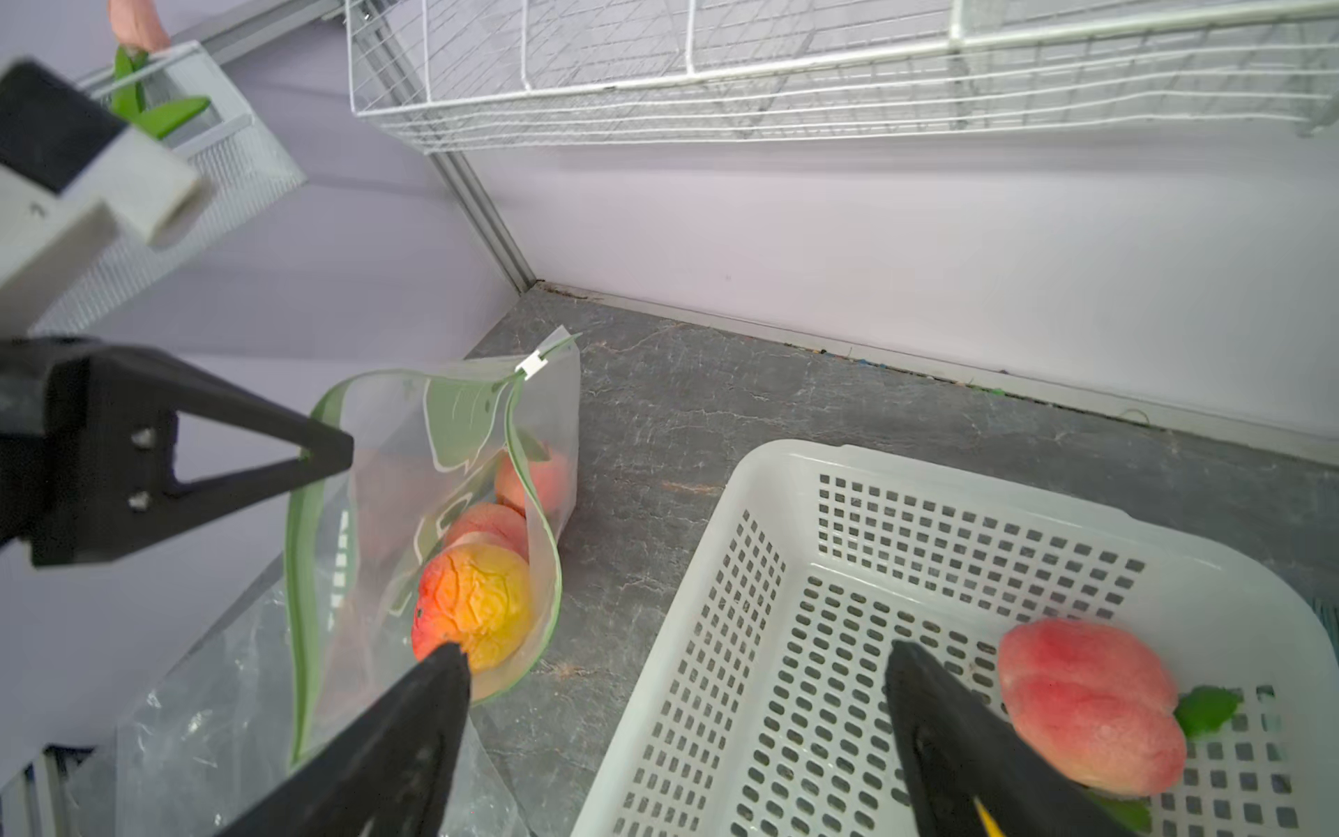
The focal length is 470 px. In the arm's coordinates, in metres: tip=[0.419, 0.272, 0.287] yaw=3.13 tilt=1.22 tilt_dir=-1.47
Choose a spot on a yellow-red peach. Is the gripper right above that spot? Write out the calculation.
Yellow-red peach: pixel (473, 601)
Going straight down, the gripper lands at: (804, 801)
Offset right in the image: about -0.147 m
Offset up in the image: about 0.069 m
Image right, in the arm's axes = (cos(yaw), sin(yaw)) = (cos(3.13), sin(3.13)) = (-1.000, 0.012)
Image up, in the arm's axes = (-sin(yaw), cos(yaw)) = (-0.012, -1.000)
Move = offset right * image right + offset up * image up = -0.147 * (-1.000, 0.012) + 0.069 * (-0.012, -1.000) = (0.146, -0.071) m
New position = tip + move = (0.419, 0.272) + (0.146, -0.071) = (0.565, 0.201) m
Distance to move = sqrt(0.146^2 + (-0.071)^2) = 0.162 m
Lined up (within 0.02 m)? 0.162 >= 0.02, so no
